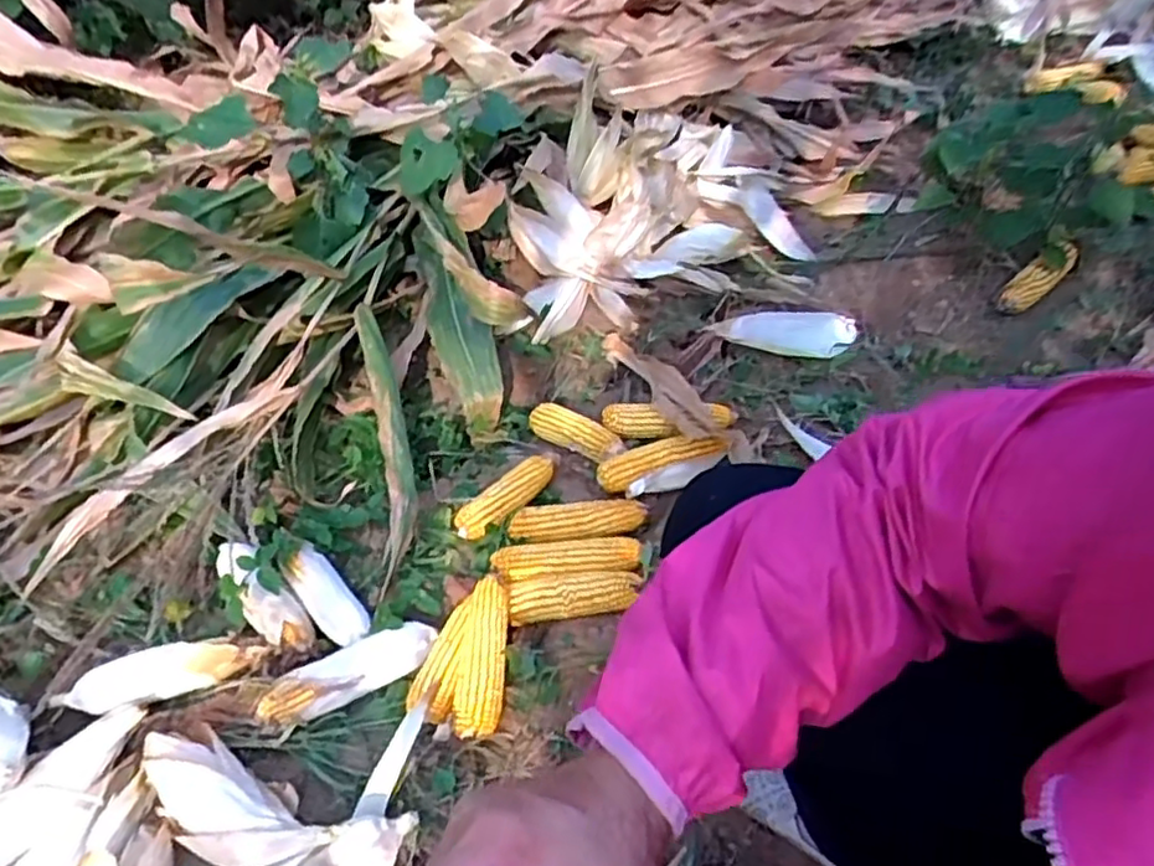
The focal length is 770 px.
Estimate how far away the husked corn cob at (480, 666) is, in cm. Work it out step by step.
Edges: (490, 574), (475, 738)
Real size ≈ 18.1 cm
Size in the image = √((490 - 475)² + (738 - 574)²) = 165 px
Distance from the camera = focal length × real size / size in the image = 770 × 18.1 / 165 = 84.5 cm
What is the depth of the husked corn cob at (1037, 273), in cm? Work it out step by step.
Edges: (1000, 312), (1075, 244)
Real size ≈ 16.0 cm
Size in the image = √((1075 - 1000)² + (312 - 244)²) = 101 px
Distance from the camera = focal length × real size / size in the image = 770 × 16.0 / 101 = 122.0 cm
